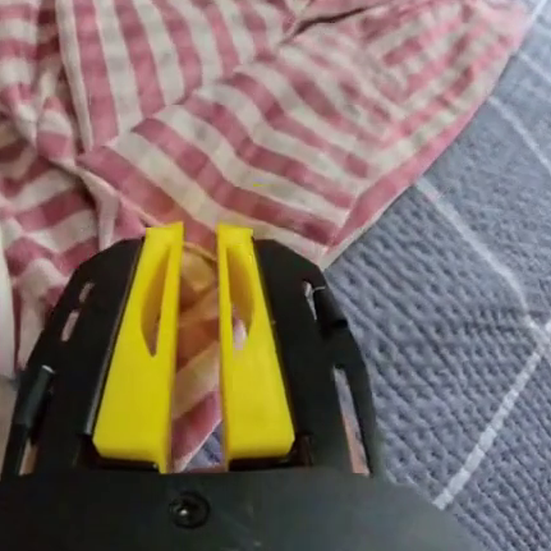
what is distance of point (370, 108) to the camera
A: 47.1 cm
B: 22.0 cm
B
What's the depth to point (228, 207)?
A: 11.1 cm
B: 16.5 cm
B
Point (491, 440) nearer to the lens than point (473, 19)?
A: Yes
B: No
A
I need to know: is point (377, 341) nearer the camera than point (483, 151) is?
A: Yes
B: No
A
depth from camera for point (430, 409)
A: 29.9 cm
B: 48.6 cm
C: 18.4 cm
C
Compute the norm of the vector from point (483, 151) to point (491, 440).
A: 9.8 cm
B: 20.5 cm
B
